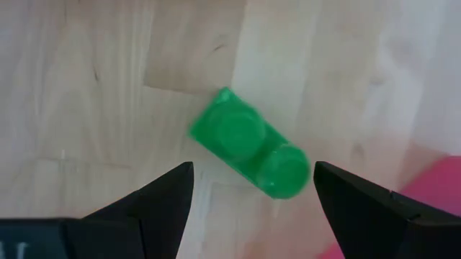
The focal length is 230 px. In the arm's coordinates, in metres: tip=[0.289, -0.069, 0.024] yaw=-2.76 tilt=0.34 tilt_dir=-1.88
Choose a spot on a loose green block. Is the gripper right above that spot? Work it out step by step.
Loose green block: at (248, 155)
Where the gripper would land: (253, 169)
Error right in the image ≈ -0.004 m
Error up in the image ≈ 0.007 m
Image right, in the arm's axes = (cos(yaw), sin(yaw)) = (cos(-2.76), sin(-2.76)) = (-0.928, -0.372)
Image up, in the arm's axes = (-sin(yaw), cos(yaw)) = (0.372, -0.928)
Move = error right × image right + error up × image up = -0.004 × (-0.928, -0.372) + 0.007 × (0.372, -0.928) = (0.006, -0.005) m
Goal = tip + move = (0.289, -0.069) + (0.006, -0.005) = (0.295, -0.074) m
Distance to move = √(0.006² + (-0.005)²) = 0.008 m
Lined up (within 0.02 m)? 0.008 < 0.02, so yes
